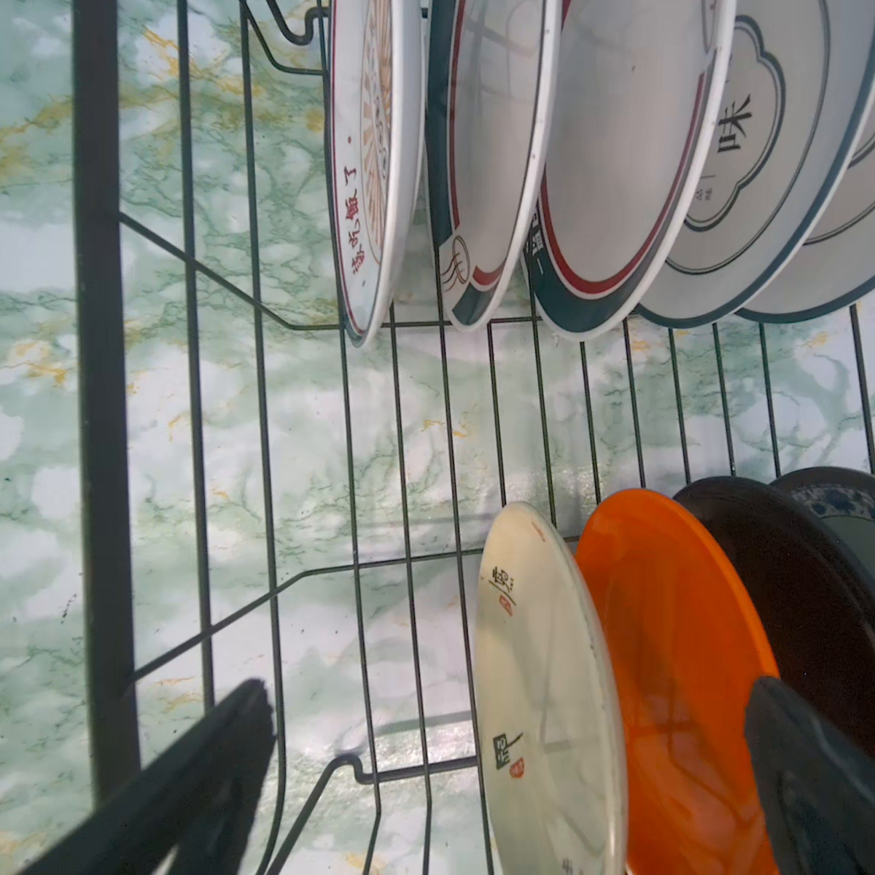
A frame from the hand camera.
Give me the fingertip distance to the dish rack near x=94, y=378. [centimeters] Roughly 12.4 centimetres.
